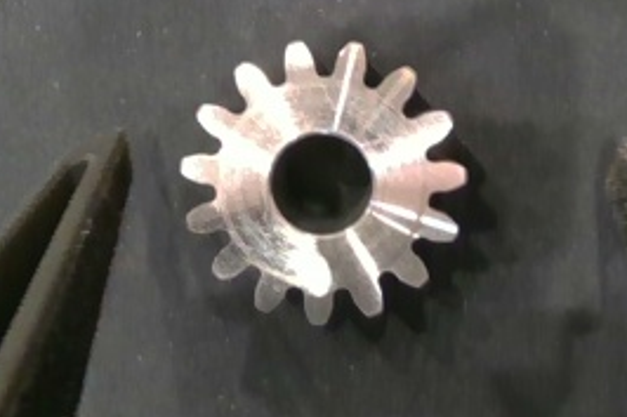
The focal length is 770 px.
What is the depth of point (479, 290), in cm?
13.9
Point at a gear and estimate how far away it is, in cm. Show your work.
Location: (340, 213)
Edge pixels: (324, 76), (324, 323)
Size in pixels = 323 - 76 = 247 px
True size ≈ 4.0 cm
Distance = focal length * true size / size in pixels = 770 * 4.0 / 247 = 12.5 cm
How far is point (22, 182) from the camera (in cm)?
14.0
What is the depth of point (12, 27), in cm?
13.7
